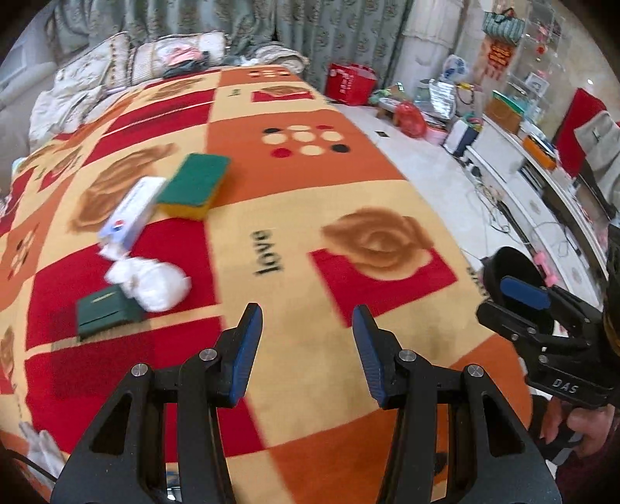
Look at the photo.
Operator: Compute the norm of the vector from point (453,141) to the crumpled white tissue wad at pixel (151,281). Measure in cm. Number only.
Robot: 207.3
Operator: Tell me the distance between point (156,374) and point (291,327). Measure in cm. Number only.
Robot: 14.6
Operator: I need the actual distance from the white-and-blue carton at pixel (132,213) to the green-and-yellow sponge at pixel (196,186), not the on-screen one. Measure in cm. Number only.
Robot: 9.0
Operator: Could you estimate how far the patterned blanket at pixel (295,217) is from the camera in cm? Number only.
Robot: 27.6
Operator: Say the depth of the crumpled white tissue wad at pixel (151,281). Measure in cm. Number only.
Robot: 17.5
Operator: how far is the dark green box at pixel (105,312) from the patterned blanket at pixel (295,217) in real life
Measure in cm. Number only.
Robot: 23.7
